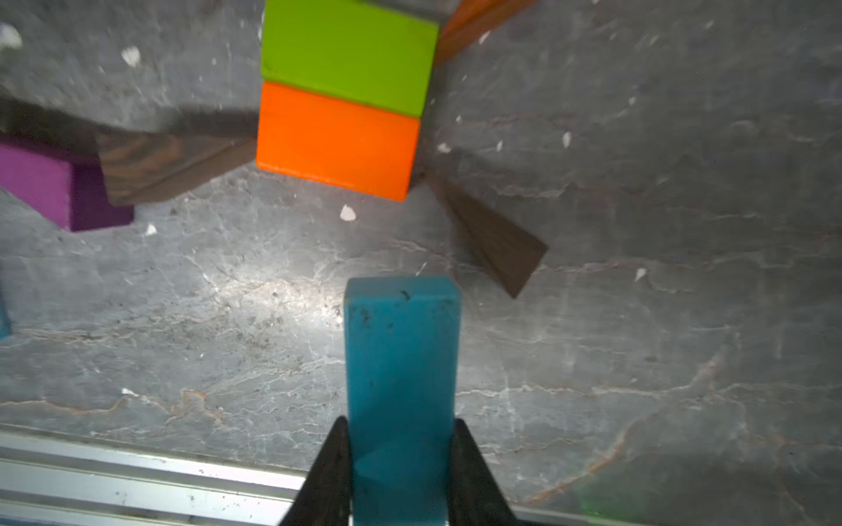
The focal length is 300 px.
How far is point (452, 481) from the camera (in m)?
0.08
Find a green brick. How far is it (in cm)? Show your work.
Position in the image: (349, 50)
Opposite edges: (263, 27), (431, 69)
Apparent size = √((431 − 263)² + (69 − 27)²) = 173 px
True size ≈ 6.0 cm
Distance from the camera = focal length × true size / apparent size = 300 × 6.0 / 173 = 10.4 cm
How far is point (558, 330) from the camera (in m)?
0.16
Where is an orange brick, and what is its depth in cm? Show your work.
Position in the image: (326, 139)
Opposite edges: (259, 123), (413, 159)
Apparent size = √((413 − 259)² + (159 − 123)²) = 158 px
True size ≈ 5.9 cm
Distance from the camera = focal length × true size / apparent size = 300 × 5.9 / 158 = 11.2 cm
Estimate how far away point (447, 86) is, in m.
0.14
